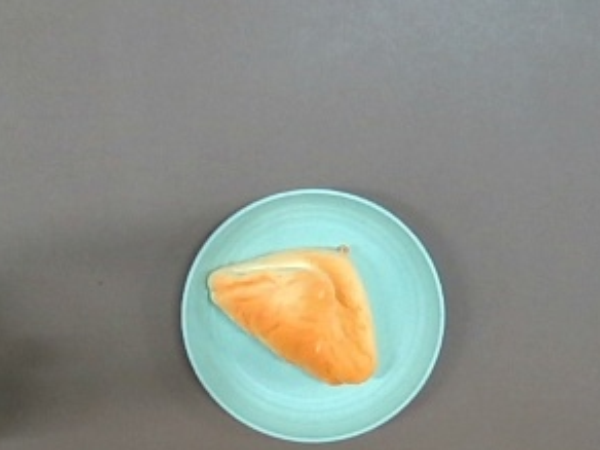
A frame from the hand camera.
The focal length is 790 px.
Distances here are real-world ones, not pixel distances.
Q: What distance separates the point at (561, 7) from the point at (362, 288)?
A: Roughly 251 millimetres.
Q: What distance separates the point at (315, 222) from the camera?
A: Close to 607 millimetres.
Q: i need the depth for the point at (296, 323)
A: 584 millimetres from the camera.
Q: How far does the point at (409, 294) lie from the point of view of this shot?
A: About 612 millimetres.
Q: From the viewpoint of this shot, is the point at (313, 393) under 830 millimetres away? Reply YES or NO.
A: YES
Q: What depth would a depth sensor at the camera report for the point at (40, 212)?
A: Roughly 617 millimetres.
